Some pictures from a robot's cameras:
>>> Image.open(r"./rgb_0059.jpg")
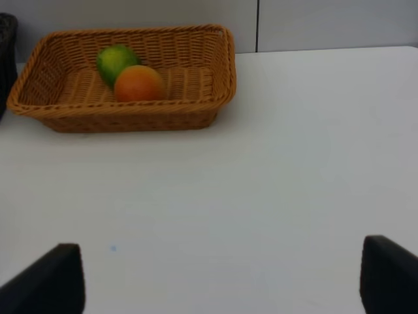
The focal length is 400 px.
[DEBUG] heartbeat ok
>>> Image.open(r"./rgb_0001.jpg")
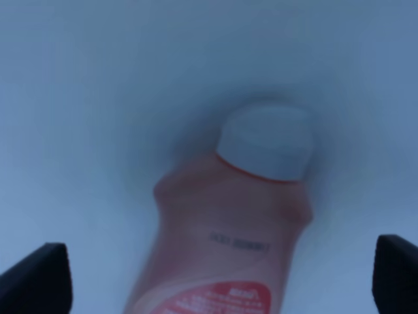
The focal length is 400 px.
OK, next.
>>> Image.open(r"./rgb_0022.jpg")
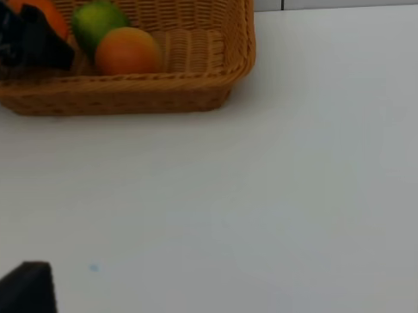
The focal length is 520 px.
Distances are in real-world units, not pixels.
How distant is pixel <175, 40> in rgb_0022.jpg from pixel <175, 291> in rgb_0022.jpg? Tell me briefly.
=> Straight line: 32.5cm.
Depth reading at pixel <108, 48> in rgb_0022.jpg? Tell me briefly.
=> 52.0cm.
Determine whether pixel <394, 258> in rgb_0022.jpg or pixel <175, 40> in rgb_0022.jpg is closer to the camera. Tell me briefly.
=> The closer one is pixel <394, 258> in rgb_0022.jpg.
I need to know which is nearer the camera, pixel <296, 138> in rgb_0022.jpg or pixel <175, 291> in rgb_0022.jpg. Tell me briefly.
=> Pixel <175, 291> in rgb_0022.jpg is closest.
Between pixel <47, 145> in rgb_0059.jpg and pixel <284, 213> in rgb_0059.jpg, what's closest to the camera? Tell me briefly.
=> Pretty sure it's pixel <284, 213> in rgb_0059.jpg.
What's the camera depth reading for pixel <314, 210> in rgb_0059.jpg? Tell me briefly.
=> Estimated at 45.1cm.
